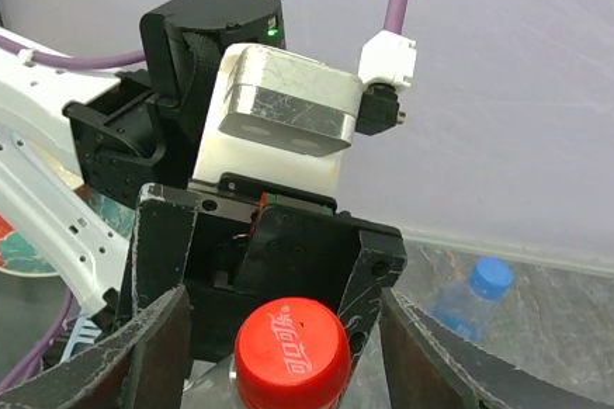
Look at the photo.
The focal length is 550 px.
<question>Would a 0.069 m gap between the fingers be too small for the blue cap at pixel (489, 277)? Return a boolean.</question>
<answer>false</answer>
<question>Is the red cap at pixel (292, 356) supposed to come closer to the camera or go farther from the camera to get to the blue cap at pixel (489, 277)?</question>
<answer>farther</answer>
<question>So to get the bottle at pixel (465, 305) to the red cap at pixel (292, 356), are we moving it closer to the camera or farther from the camera?</question>
<answer>closer</answer>
<question>In this wrist-camera shot, is the red cap at pixel (292, 356) to the right or the left of the blue cap at pixel (489, 277)?</question>
<answer>left</answer>
<question>Which horizontal direction does the bottle take toward the red cap at pixel (292, 356) in this image, right or left?</question>
<answer>left</answer>
